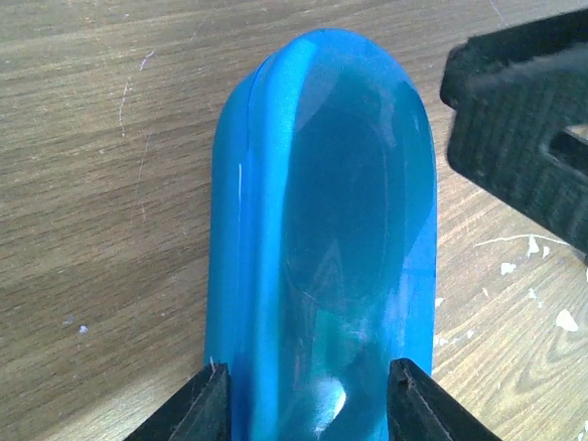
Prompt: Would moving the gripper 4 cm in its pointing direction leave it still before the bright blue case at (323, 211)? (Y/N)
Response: N

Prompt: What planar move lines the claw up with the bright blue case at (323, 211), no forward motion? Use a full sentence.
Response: To point right at the bright blue case at (323, 211), I need to shift 0.4 cm to the right and 3.9 cm up.

